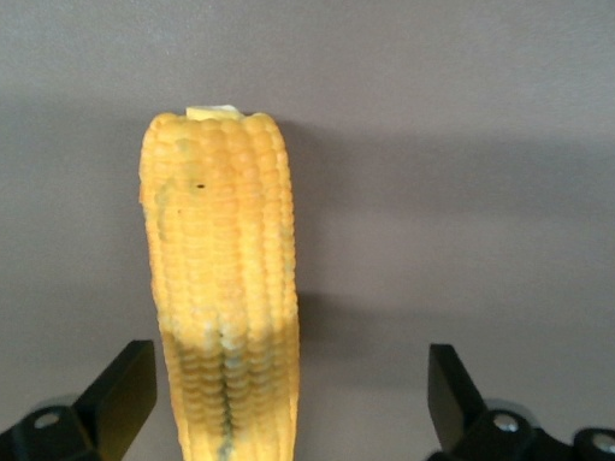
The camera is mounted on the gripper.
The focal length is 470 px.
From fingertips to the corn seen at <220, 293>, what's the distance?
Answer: 4.0 cm
